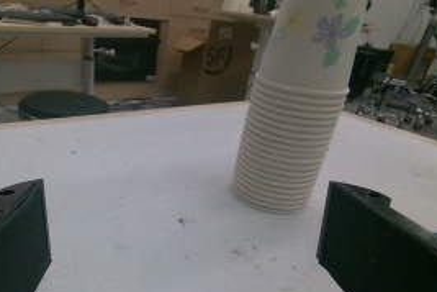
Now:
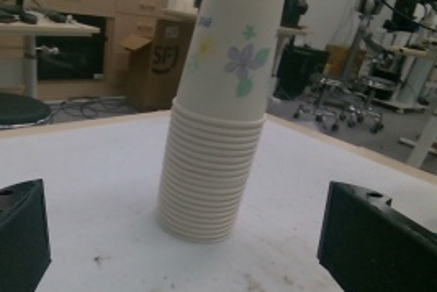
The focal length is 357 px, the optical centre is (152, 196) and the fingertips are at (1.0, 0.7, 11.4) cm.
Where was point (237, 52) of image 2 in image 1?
[326, 22]
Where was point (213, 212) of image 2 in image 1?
[292, 182]
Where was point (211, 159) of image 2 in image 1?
[293, 130]
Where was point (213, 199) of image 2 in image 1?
[293, 169]
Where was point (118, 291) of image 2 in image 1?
[204, 247]
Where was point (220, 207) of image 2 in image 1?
[299, 178]
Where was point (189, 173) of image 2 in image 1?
[269, 143]
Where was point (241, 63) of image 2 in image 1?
[330, 33]
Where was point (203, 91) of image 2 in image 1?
[289, 62]
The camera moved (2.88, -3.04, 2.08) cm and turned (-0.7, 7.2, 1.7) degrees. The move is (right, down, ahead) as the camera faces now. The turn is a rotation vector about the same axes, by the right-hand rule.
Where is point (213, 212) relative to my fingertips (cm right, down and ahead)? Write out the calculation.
Same point in image 1: (292, 182)
Lens distortion: small
Without the rotation = (292, 182) rotated by (0.7, -7.2, -1.7) degrees = (242, 175)
Shift in y = 175 - 212 = -37 px
Pixels from centre = 175 - 196 = -21 px
Depth = (focal length * move down - pixels from centre * move ahead) / shift = (357 * (-3.04) - (-21) * 2.08) / (-37) = (-1085.28 - (-43.68)) / (-37) = -1041.6 / (-37) = 28.2 cm
Right of the camera = (x - centre x) * depth / focal length = (213 - 152) * 28.2 / 357 = 4.8 cm
Down from the camera = (y - centre y) * depth / focal length = (212 - 196) * 28.2 / 357 = 1.3 cm
From the fingertips = (right, down, depth) - fingertips = (4.8, 1.3, 28.2) - (1.0, 0.7, 11.4) = (3.8, 0.6, 16.8) cm
Between the fingers? no
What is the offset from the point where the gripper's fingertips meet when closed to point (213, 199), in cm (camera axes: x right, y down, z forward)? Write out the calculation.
Same point in image 1: (293, 169)
Lens distortion: small
Without the rotation = (293, 169) rotated by (0.7, -7.2, -1.7) degrees = (243, 162)
Shift in y = 162 - 199 = -37 px
Pixels from centre = 162 - 196 = -34 px
Depth = (focal length * move down - pixels from centre * move ahead) / shift = (357 * (-3.04) - (-34) * 2.08) / (-37) = (-1085.28 - (-70.72)) / (-37) = -1014.56 / (-37) = 27.4 cm
Right of the camera = (x - centre x) * depth / focal length = (213 - 152) * 27.4 / 357 = 4.7 cm
Down from the camera = (y - centre y) * depth / focal length = (199 - 196) * 27.4 / 357 = 0.2 cm
From the fingertips = (right, down, depth) - fingertips = (4.7, 0.2, 27.4) - (1.0, 0.7, 11.4) = (3.7, -0.5, 16.0) cm
Between the fingers? no
